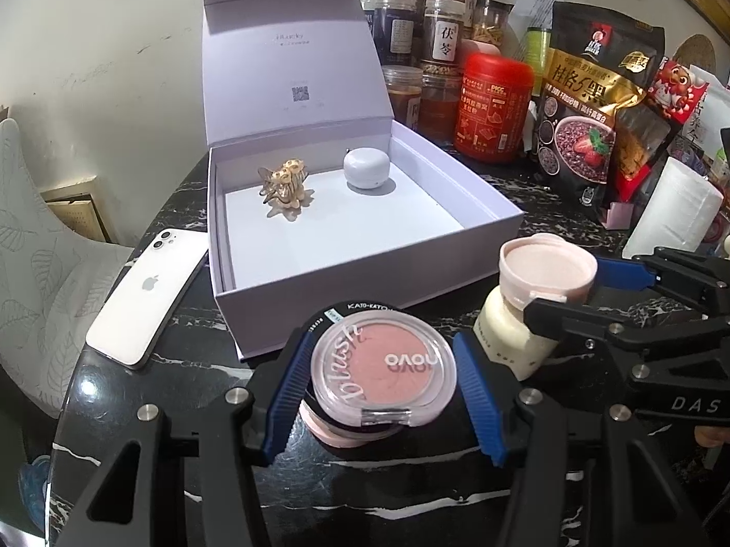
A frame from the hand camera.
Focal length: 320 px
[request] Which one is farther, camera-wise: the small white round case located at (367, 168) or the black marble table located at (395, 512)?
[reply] small white round case
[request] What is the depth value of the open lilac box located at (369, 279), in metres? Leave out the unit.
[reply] 0.192
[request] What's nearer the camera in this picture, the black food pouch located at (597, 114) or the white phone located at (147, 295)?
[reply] white phone
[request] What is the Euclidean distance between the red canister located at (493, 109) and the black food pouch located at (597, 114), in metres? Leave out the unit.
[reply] 0.141
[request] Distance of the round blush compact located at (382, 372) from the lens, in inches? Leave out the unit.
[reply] 4.3
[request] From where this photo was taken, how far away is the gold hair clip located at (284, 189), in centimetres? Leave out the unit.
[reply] 28.7
